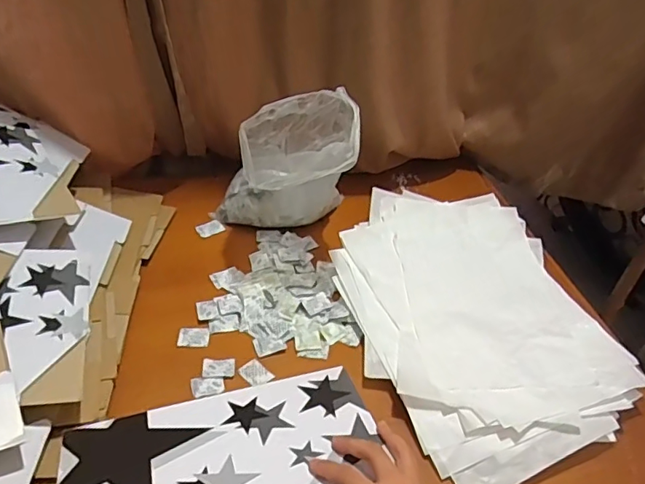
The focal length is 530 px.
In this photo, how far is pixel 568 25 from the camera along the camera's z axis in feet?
2.822

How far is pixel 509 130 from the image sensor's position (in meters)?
0.954

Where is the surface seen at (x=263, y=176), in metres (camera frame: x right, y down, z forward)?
(-0.079, -0.088, 0.712)

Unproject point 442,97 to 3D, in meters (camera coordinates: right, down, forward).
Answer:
(0.208, -0.251, 0.914)

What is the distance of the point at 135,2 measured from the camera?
0.699 m

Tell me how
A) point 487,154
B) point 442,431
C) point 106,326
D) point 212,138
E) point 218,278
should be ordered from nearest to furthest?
1. point 442,431
2. point 106,326
3. point 218,278
4. point 212,138
5. point 487,154

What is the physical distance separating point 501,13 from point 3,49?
2.442 feet

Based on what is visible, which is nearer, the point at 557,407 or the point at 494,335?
the point at 557,407

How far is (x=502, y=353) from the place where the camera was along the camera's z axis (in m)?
0.695

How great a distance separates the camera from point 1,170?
0.670 metres

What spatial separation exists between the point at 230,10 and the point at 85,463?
0.616 metres

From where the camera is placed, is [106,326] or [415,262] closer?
[106,326]

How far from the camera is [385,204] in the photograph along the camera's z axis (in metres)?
0.859

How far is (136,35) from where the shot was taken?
740 millimetres

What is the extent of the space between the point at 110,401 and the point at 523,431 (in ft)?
1.569

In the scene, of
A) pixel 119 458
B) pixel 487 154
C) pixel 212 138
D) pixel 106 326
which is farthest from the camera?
pixel 487 154

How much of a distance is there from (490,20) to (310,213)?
430mm

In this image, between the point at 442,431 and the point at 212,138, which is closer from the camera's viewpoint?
the point at 442,431

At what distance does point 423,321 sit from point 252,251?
28.4 cm

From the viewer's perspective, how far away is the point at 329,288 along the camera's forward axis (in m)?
0.776

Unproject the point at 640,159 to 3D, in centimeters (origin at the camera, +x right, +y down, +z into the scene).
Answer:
(65.4, -17.0, 108.0)

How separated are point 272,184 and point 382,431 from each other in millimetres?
335

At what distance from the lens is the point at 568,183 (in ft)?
3.800
